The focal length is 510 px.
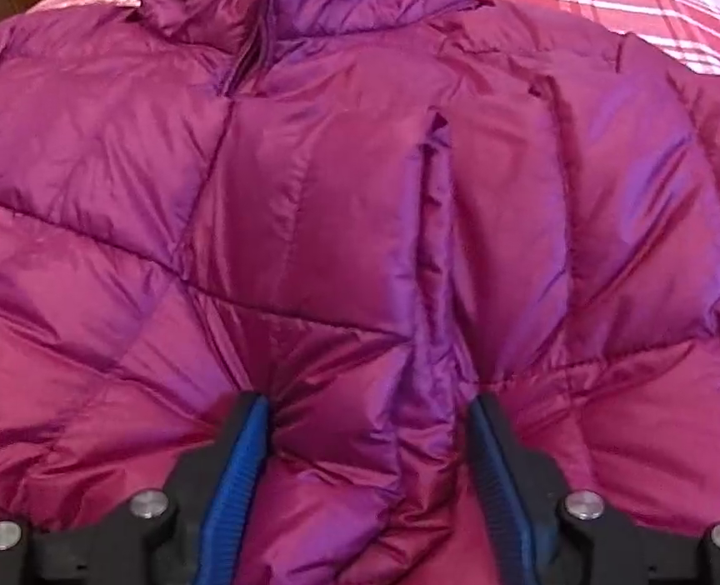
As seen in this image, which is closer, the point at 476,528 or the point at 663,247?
the point at 476,528

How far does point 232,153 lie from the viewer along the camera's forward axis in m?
0.147

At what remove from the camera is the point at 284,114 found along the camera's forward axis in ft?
0.505

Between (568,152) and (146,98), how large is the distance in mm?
162

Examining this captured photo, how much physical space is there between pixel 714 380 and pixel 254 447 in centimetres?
10.5

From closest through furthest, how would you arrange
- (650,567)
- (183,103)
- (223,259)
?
(650,567) < (223,259) < (183,103)

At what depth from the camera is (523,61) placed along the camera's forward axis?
0.177m

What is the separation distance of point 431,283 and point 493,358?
0.075 ft

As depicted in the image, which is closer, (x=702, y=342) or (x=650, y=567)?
(x=650, y=567)

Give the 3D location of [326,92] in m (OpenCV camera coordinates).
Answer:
(-0.013, -0.074, 0.178)

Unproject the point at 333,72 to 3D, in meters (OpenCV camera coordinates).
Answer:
(-0.010, -0.086, 0.186)

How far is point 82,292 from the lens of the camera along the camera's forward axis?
131mm

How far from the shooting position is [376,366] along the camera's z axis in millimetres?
107

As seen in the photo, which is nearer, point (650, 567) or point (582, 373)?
point (650, 567)

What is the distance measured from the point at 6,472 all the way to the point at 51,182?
0.105m

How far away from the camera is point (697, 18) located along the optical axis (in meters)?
0.247

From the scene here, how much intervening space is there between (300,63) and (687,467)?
0.192 metres

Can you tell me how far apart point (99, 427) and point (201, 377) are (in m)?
0.029

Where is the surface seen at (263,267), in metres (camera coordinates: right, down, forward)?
(-0.024, -0.006, 0.127)

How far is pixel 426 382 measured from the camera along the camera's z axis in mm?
107

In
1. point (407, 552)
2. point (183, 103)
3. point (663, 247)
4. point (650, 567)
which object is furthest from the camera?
point (183, 103)

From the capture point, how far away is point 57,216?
0.494 feet

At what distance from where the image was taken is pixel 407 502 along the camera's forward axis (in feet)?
0.324
